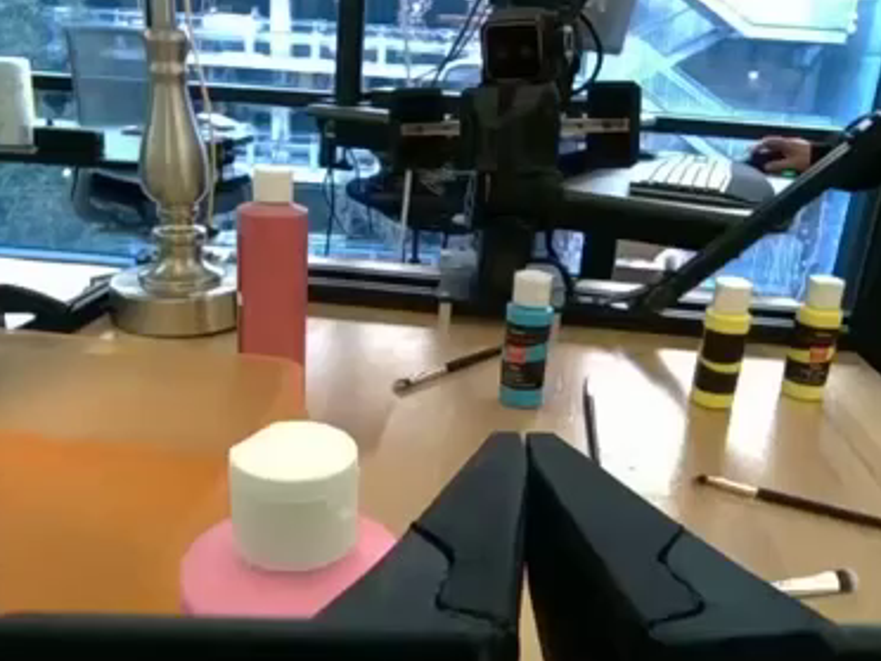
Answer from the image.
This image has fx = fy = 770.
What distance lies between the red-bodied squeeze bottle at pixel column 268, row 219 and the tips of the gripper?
Roughly 41.8 cm
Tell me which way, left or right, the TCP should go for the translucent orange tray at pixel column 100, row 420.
Left
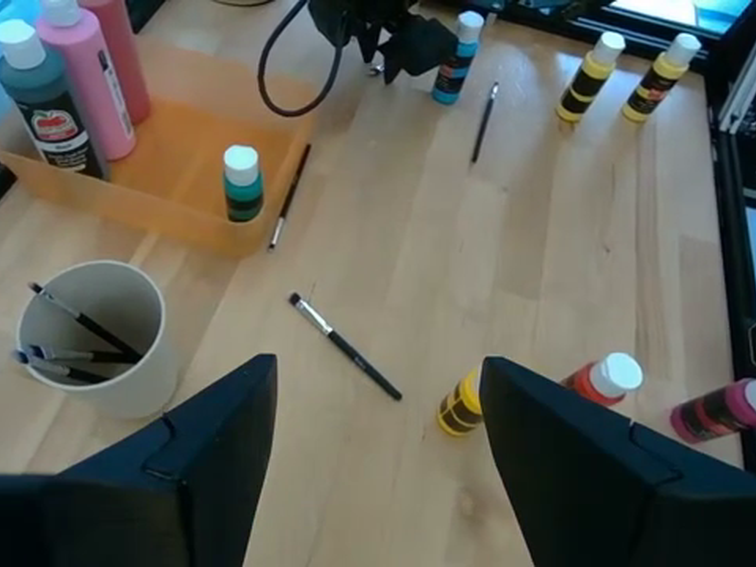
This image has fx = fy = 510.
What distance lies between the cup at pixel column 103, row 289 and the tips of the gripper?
Roughly 28.2 cm
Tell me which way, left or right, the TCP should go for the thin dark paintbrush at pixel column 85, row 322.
Left
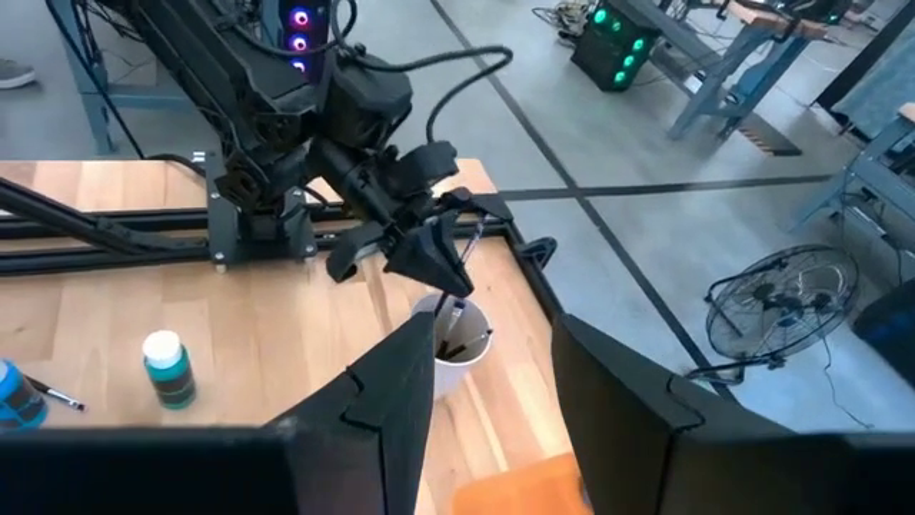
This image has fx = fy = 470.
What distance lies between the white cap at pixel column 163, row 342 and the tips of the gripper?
Roughly 39.3 cm
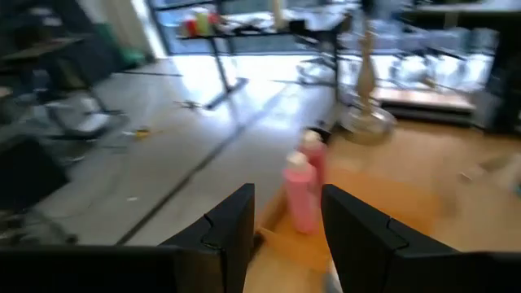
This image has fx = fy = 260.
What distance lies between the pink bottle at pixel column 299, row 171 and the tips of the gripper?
Roughly 30.4 cm
